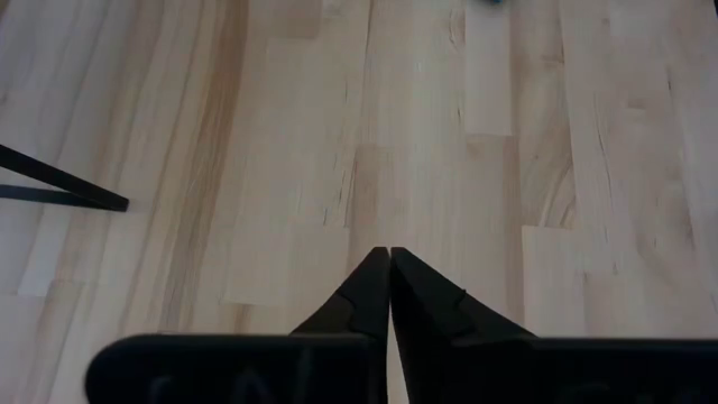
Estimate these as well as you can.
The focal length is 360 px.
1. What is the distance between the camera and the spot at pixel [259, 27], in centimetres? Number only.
34.6
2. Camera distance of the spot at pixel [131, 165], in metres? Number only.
0.307
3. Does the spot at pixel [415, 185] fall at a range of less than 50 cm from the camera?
Yes.
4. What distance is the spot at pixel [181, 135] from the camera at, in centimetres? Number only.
31.5
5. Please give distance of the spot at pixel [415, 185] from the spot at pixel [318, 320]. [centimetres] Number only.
24.8
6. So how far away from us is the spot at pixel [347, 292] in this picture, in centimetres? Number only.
7.5
